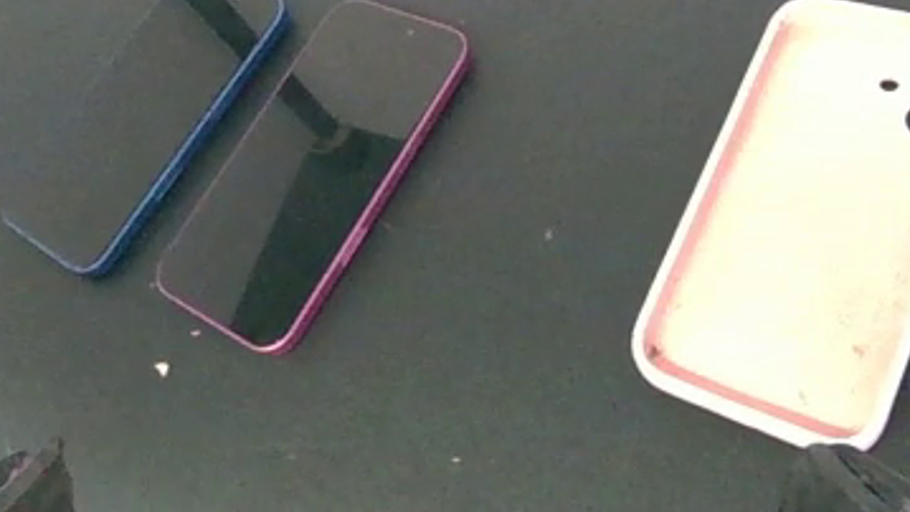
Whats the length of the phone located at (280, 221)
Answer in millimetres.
145 mm

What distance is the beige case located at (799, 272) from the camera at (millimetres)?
310 mm

